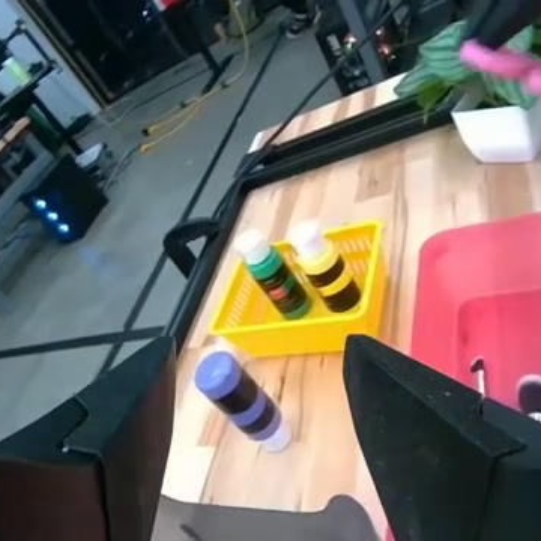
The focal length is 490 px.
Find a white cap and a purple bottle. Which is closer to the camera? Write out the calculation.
White cap: at (251, 242), depth ≈ 44.2 cm
Purple bottle: at (227, 385), depth ≈ 34.0 cm
Depths: 34.0 < 44.2
Closer: purple bottle
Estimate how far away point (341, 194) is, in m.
0.60
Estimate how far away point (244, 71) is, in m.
4.41
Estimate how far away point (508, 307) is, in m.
0.36
